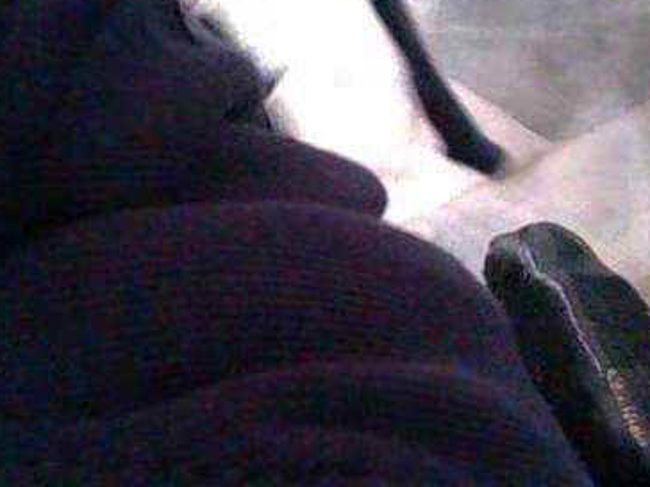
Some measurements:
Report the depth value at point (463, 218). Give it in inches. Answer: 30 in
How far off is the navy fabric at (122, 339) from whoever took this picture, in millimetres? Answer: 57 mm
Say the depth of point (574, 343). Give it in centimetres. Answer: 7 cm
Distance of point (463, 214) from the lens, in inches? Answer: 30 in
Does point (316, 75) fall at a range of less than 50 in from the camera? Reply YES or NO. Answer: YES
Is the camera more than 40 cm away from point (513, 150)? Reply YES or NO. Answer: YES
